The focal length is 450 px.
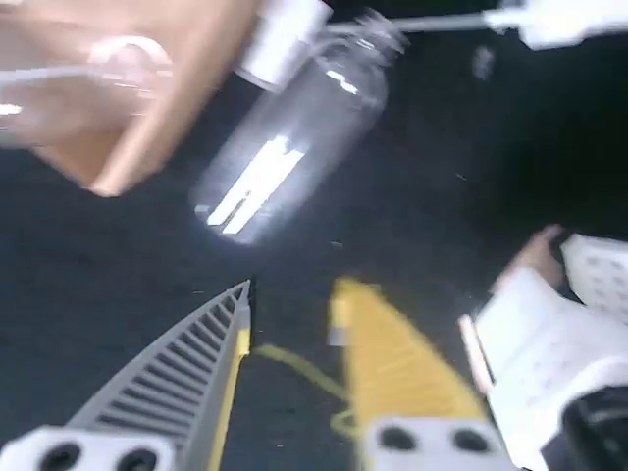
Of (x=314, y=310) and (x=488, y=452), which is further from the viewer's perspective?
(x=314, y=310)

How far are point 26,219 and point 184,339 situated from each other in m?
0.24

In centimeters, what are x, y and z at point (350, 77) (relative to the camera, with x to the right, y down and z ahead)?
(2.4, -7.6, 22.0)

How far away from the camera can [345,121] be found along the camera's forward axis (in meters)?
0.23

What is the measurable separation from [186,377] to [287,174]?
6.43 inches

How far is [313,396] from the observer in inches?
11.23

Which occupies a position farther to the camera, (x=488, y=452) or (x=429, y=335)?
(x=429, y=335)

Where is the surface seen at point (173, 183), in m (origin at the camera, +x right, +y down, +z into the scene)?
(-0.075, -0.028, 0.260)

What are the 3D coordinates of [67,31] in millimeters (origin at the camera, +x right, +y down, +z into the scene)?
(-126, -107, 240)

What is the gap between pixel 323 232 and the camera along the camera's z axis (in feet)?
0.82

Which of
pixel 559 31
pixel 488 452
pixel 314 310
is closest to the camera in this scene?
pixel 488 452

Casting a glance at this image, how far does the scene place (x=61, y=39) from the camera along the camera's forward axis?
0.24 m

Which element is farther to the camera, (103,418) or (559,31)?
(559,31)

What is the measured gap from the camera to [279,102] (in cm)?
23.0

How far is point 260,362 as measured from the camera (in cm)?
28.5

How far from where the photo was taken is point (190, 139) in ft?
0.81

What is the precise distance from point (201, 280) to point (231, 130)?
9.5 cm

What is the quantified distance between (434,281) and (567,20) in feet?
0.45

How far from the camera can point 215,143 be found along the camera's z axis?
24.6cm

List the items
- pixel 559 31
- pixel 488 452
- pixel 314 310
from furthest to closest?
pixel 314 310, pixel 559 31, pixel 488 452

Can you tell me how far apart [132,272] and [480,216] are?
0.21m

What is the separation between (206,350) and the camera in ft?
0.33
